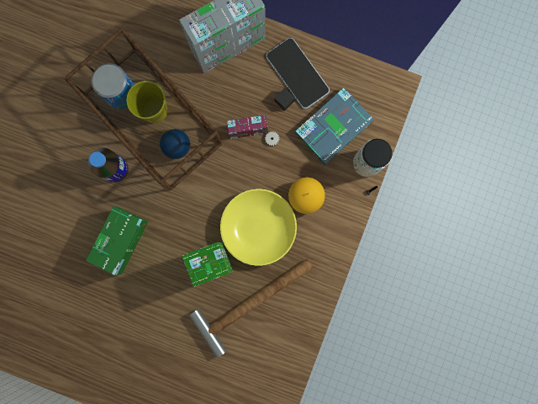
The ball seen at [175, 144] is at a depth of 1.3 metres.
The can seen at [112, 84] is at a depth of 1.3 metres.
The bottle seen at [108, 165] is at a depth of 1.3 metres.
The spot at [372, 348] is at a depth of 2.0 metres.
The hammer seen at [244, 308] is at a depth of 1.4 metres.
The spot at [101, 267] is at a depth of 1.3 metres.
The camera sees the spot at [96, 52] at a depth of 1.3 metres.
